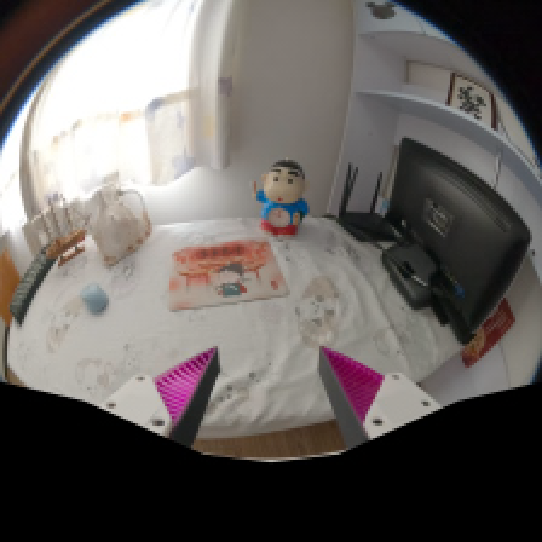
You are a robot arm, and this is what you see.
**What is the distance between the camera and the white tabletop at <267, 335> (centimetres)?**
about 38.7 centimetres

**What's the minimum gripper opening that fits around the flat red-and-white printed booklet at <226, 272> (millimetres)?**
about 258 millimetres

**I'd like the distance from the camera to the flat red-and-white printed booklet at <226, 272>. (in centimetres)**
about 49.3 centimetres

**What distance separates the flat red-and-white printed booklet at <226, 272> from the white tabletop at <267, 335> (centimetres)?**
about 18.7 centimetres

